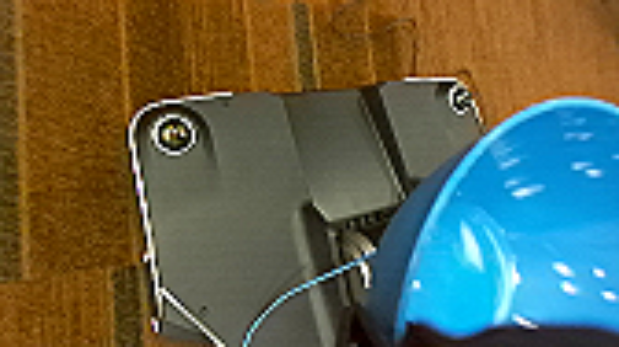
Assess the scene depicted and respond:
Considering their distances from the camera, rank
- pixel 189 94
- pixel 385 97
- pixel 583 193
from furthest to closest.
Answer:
pixel 189 94 > pixel 385 97 > pixel 583 193

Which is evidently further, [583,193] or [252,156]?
[252,156]

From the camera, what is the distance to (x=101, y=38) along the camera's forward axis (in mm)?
706

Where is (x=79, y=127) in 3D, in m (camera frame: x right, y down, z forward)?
(-0.463, -0.093, 0.673)

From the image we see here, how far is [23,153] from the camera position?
627 millimetres

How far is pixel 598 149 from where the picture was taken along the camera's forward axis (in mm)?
148

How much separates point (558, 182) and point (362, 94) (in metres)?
0.508

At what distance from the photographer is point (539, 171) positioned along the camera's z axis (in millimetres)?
159

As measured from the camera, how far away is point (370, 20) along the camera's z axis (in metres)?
0.954

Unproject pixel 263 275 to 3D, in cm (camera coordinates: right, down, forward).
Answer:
(-6.2, 13.6, 44.9)

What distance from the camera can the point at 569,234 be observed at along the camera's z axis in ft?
0.555

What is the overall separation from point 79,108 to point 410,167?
0.661 meters

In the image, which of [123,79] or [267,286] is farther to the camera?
[123,79]

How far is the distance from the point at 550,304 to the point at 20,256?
79.1 centimetres

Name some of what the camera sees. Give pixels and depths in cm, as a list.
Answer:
- bright blue bowl [525, 230]: 17.7 cm

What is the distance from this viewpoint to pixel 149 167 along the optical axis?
0.438 meters

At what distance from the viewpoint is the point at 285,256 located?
0.463m

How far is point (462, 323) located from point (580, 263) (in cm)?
6.6
